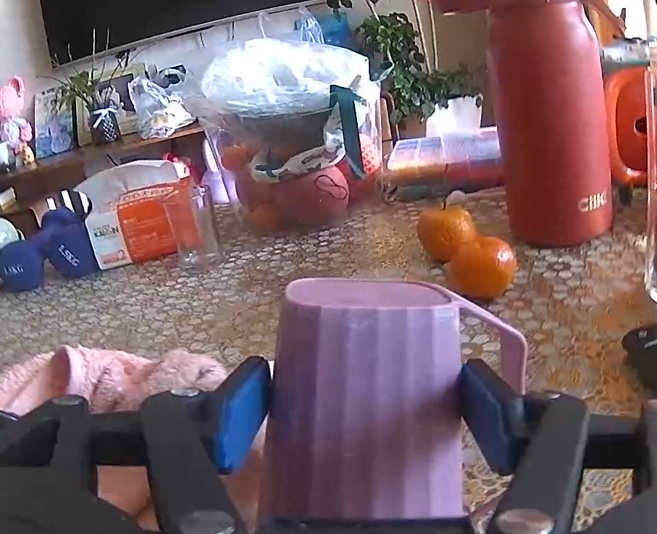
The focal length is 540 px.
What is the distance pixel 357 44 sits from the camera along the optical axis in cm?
187.1

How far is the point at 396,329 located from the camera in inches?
4.66

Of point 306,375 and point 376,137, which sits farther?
point 376,137

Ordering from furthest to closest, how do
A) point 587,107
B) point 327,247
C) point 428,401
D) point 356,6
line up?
point 356,6
point 327,247
point 587,107
point 428,401

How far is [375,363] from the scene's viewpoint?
0.382 feet

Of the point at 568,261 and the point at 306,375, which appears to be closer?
the point at 306,375

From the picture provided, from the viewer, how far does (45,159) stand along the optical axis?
76.48 inches

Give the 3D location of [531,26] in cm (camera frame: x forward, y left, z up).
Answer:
(37.7, -15.9, 19.1)

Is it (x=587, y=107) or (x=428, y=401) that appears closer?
(x=428, y=401)

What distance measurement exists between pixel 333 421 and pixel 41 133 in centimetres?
229.6

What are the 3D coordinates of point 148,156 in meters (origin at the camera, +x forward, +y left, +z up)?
(1.906, 0.672, 0.402)

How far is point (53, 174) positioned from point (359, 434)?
84.35 inches

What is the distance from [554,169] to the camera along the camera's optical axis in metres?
0.417

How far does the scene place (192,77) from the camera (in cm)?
54.4

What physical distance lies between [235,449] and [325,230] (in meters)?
0.496

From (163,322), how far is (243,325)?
0.275ft

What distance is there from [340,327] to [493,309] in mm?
282

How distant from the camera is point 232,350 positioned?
39.4 cm

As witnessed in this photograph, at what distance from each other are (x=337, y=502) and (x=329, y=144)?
1.571ft

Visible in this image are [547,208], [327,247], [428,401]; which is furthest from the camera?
[327,247]

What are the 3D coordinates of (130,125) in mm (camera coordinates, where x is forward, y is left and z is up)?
(1913, 759, 527)

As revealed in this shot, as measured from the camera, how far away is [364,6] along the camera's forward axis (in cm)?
177.1

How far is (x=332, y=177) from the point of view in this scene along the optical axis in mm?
580
